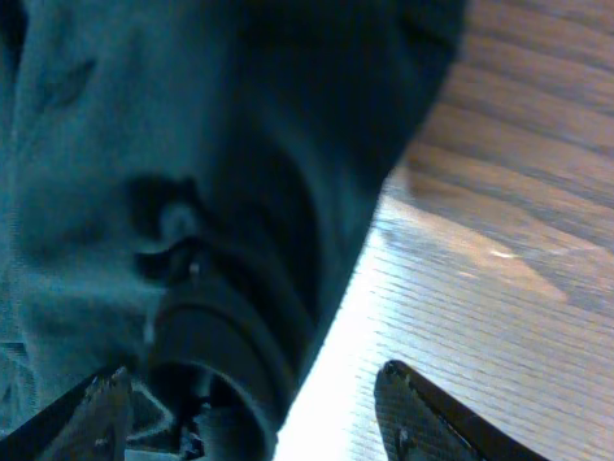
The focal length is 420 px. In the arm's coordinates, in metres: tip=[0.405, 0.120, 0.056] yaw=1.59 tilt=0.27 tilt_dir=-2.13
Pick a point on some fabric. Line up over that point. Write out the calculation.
Fabric: pixel (77, 135)
Going straight down, the gripper lands at: (280, 307)
Error right in the image ≈ -0.057 m
Error up in the image ≈ 0.050 m
Image right, in the arm's axes = (cos(yaw), sin(yaw)) = (cos(1.59), sin(1.59)) = (-0.019, 1.000)
Image up, in the arm's axes = (-sin(yaw), cos(yaw)) = (-1.000, -0.019)
Move = error right × image right + error up × image up = -0.057 × (-0.019, 1.000) + 0.050 × (-1.000, -0.019) = (-0.049, -0.058) m
Goal = tip + move = (0.405, 0.120) + (-0.049, -0.058) = (0.356, 0.062) m
Distance to move = √((-0.049)² + (-0.058)²) = 0.076 m
Already lined up (within 0.02 m)? 0.076 ≥ 0.02, so no
